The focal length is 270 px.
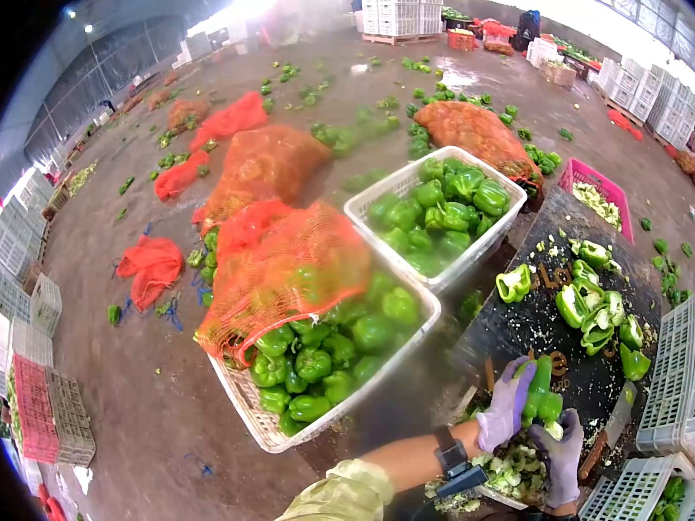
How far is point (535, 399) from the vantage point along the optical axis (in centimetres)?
25.9

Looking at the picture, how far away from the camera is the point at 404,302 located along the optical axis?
1.965ft

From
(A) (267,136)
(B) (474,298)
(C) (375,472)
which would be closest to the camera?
(C) (375,472)

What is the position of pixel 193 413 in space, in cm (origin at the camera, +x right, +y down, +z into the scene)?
(-59.1, 54.3, 75.1)

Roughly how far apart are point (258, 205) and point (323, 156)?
0.538 m

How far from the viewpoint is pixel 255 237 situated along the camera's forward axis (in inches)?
31.31

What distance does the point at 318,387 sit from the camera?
651 mm

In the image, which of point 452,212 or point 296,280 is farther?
point 452,212

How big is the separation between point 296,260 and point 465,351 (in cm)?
40.7

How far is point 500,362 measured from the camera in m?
0.446

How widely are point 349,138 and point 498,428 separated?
144.9cm

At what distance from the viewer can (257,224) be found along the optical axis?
82.0 cm

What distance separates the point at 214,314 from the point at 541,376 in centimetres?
66.4

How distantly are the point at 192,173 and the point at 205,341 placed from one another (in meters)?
1.272

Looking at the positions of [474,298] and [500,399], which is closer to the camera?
[500,399]

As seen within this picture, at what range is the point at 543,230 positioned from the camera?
0.629 m

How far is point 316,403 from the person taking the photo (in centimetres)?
55.2

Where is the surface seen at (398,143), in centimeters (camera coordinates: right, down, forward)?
(27.6, -67.7, 141.2)

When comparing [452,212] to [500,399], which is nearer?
[500,399]

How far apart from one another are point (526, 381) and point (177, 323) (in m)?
1.157

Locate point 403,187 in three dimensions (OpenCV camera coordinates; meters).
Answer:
(0.183, -0.248, 0.865)

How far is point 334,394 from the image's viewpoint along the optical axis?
59.2 cm

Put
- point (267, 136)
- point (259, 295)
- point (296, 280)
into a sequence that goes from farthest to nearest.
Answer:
point (267, 136) > point (259, 295) > point (296, 280)
